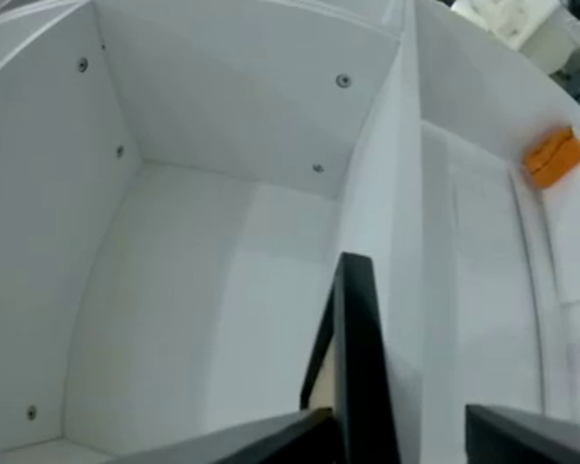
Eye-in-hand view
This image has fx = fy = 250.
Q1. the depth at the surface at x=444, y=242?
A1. 38.4 cm

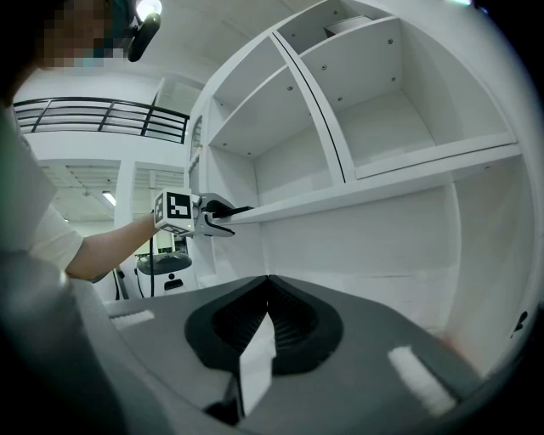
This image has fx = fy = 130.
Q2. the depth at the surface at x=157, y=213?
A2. 20.0 cm

